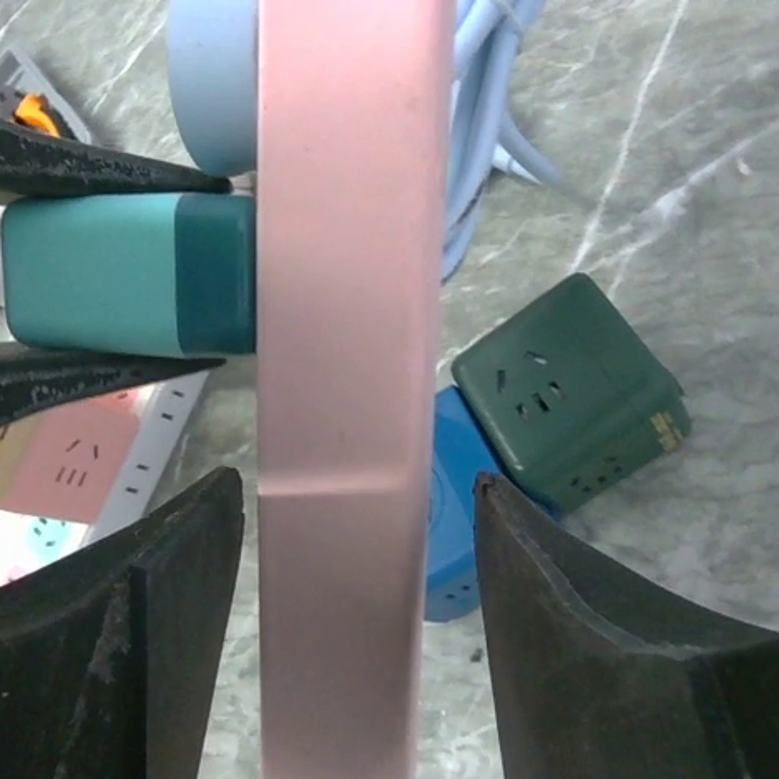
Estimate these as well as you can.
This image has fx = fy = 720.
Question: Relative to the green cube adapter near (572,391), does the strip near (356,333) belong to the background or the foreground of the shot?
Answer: the foreground

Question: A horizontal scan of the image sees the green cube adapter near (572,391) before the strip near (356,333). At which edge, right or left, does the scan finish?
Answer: left

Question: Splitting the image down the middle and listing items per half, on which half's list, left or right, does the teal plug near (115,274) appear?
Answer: left

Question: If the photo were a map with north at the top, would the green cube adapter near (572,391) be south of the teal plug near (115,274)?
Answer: yes

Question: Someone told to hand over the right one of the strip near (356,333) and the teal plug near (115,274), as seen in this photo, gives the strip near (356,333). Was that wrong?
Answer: no

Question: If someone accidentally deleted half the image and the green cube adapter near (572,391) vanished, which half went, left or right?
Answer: right

